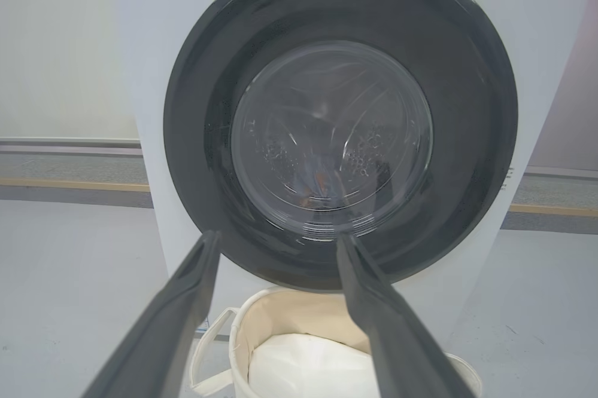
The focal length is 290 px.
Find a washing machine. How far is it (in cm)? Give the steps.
Location: (341, 114)
Edge pixels: (147, 172), (523, 172)
Span in pixels = 523 - 147 = 376 px
True span ≈ 58.0 cm
Distance = focal length × true span / span in pixels = 290 × 58.0 / 376 = 44.7 cm
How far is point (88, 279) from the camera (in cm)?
85.6
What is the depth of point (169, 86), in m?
0.387
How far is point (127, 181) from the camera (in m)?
1.263
